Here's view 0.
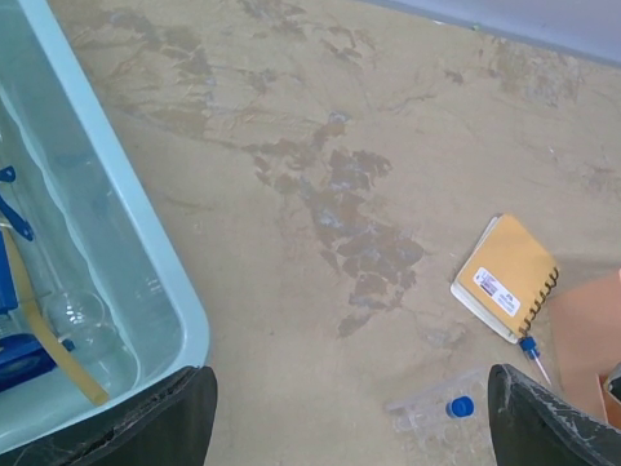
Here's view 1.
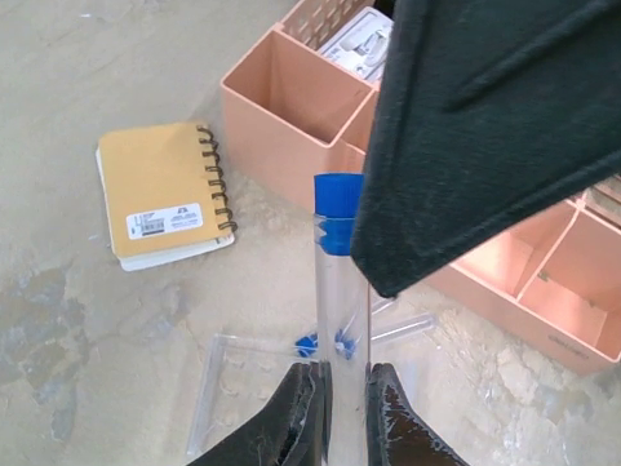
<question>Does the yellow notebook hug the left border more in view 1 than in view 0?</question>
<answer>yes</answer>
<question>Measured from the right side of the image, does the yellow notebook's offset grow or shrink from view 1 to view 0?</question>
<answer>shrink</answer>
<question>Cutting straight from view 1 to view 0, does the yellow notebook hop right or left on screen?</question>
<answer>right</answer>
